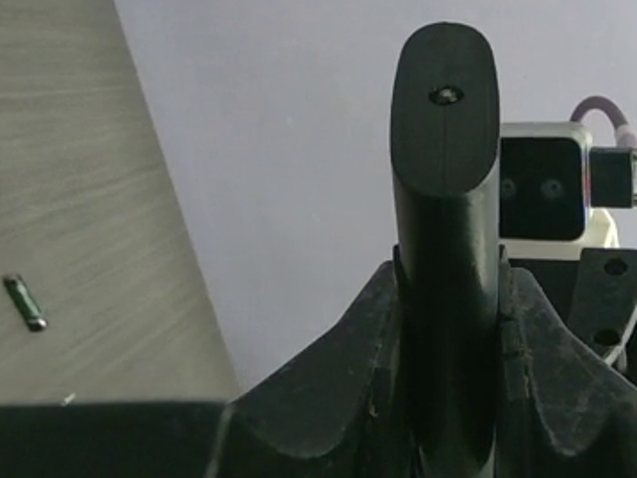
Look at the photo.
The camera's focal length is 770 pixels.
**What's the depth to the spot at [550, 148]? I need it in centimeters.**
27.4

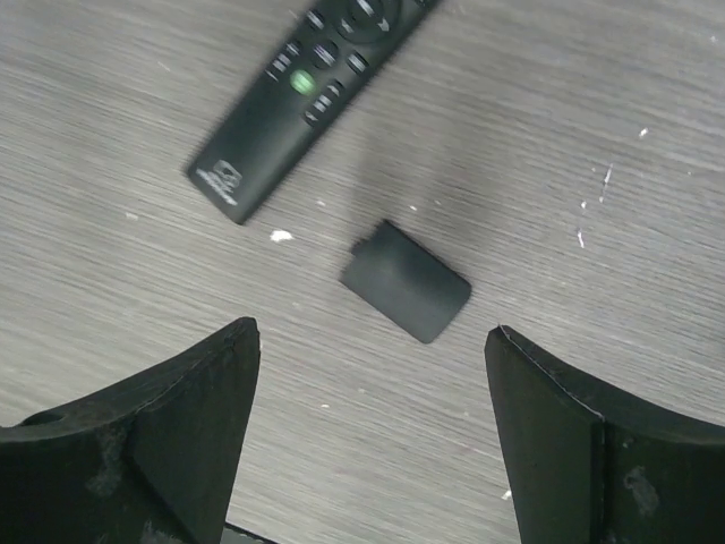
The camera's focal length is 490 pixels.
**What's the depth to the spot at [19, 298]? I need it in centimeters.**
29.4

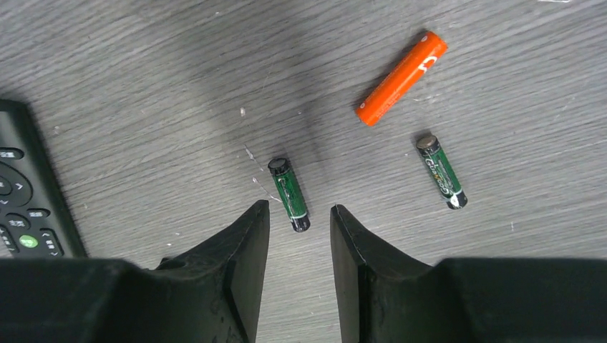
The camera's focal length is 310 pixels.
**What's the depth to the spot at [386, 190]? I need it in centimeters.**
16.5

